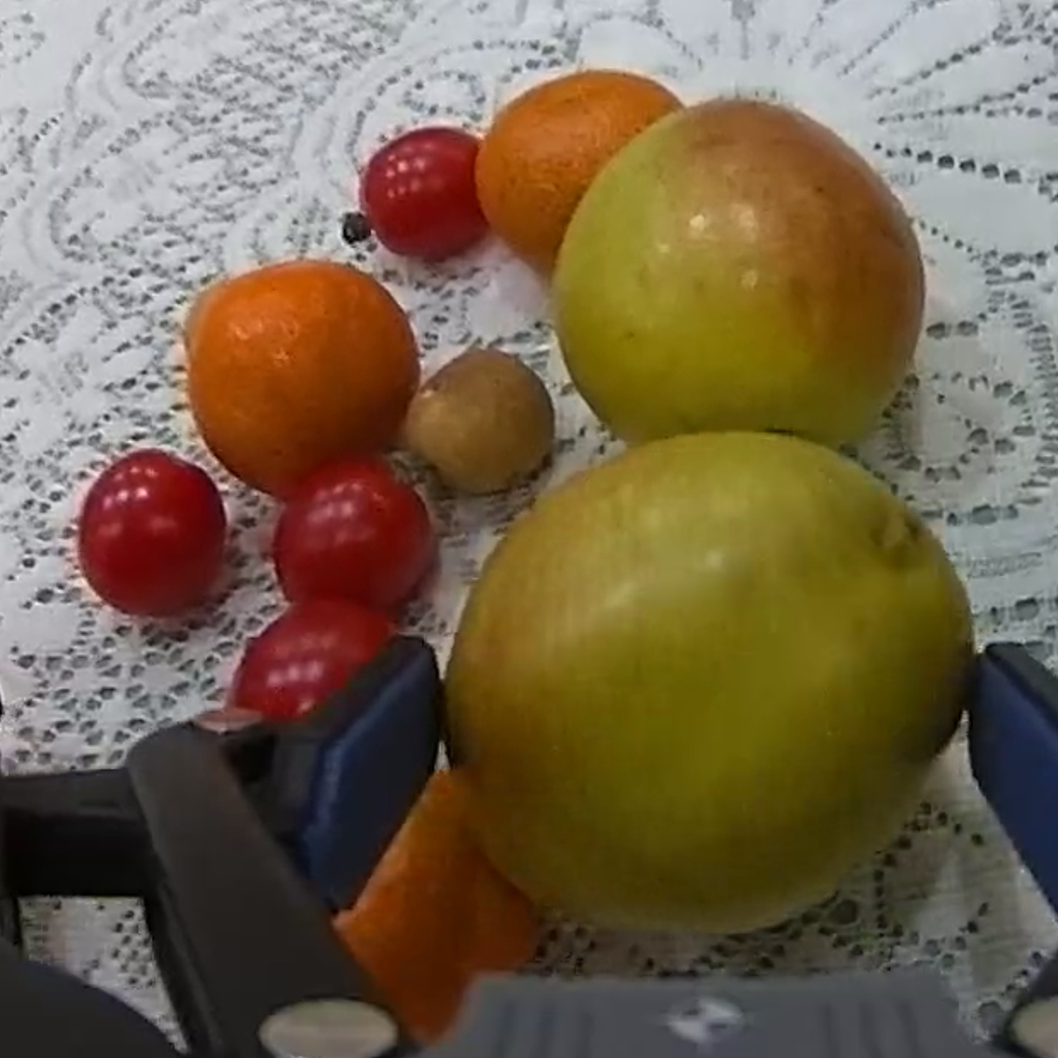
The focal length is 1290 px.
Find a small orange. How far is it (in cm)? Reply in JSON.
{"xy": [551, 139], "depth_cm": 25.7}
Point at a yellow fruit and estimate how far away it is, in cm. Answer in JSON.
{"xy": [703, 687], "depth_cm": 12.5}
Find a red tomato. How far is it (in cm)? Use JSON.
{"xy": [151, 510], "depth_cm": 22.7}
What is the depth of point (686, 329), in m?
0.200
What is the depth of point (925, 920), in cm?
17.8
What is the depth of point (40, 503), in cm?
26.7
